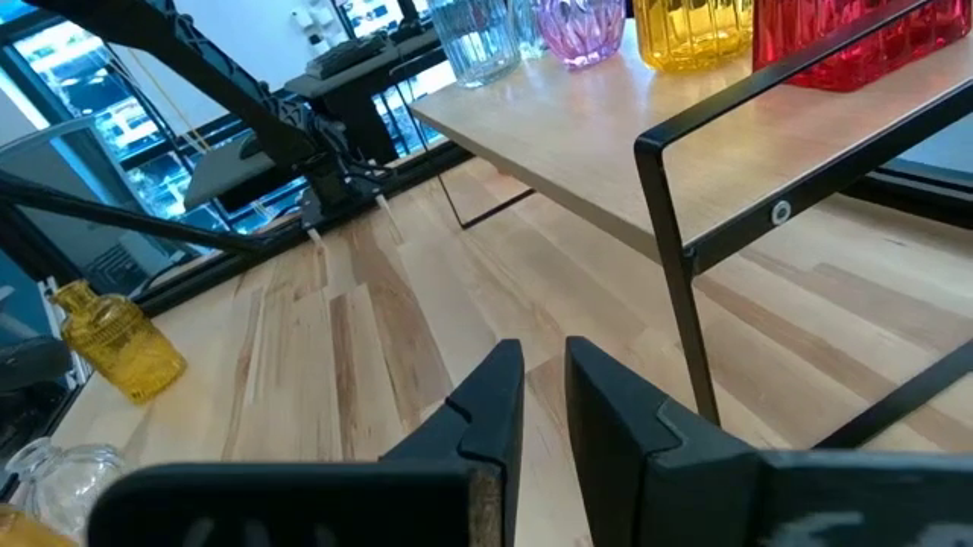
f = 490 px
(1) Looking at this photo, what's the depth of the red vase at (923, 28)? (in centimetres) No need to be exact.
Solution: 18 centimetres
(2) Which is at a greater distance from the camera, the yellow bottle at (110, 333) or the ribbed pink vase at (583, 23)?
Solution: the yellow bottle
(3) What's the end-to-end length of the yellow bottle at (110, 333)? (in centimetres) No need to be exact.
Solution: 13 centimetres
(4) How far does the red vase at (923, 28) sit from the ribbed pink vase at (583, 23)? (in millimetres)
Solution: 201 millimetres
